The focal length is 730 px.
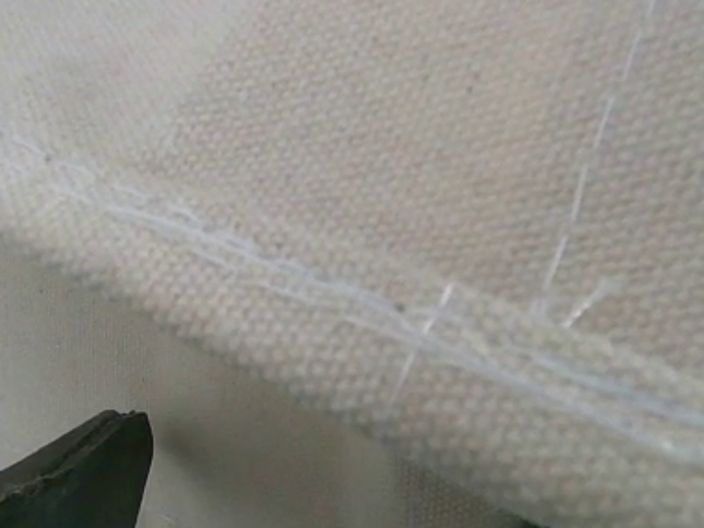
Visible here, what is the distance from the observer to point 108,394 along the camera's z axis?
0.461 ft

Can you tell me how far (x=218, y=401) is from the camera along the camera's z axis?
0.413 feet

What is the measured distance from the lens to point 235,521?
134 mm

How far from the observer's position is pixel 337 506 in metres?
0.114

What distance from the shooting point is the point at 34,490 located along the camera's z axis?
0.089 metres

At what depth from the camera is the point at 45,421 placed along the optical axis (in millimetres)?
155

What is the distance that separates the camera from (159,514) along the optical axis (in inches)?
5.84

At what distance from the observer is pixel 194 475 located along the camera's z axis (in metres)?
0.136
